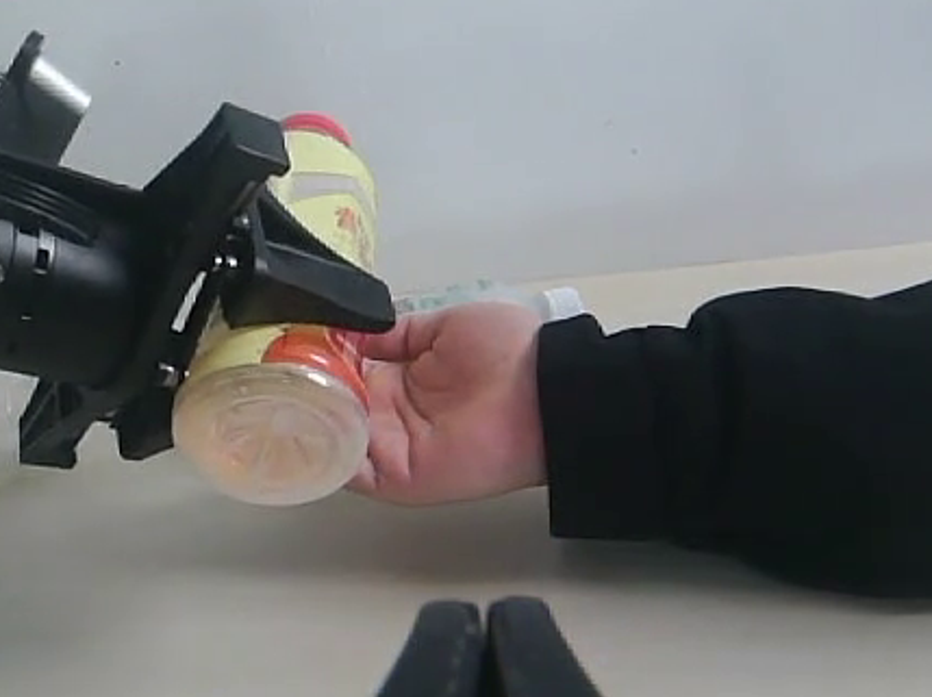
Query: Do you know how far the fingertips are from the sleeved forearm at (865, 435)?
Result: My estimate: 27.5 cm.
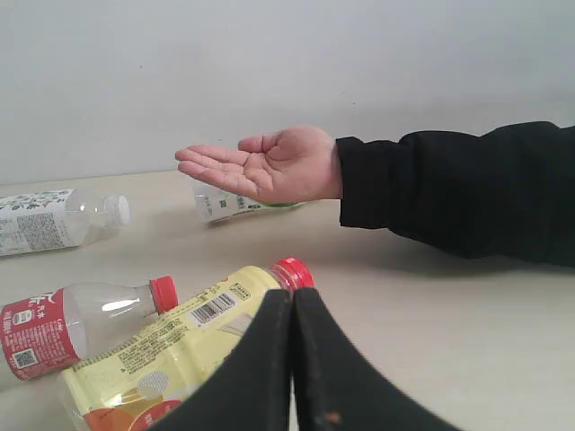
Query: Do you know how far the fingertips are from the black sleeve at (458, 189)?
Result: My estimate: 26.7 cm.
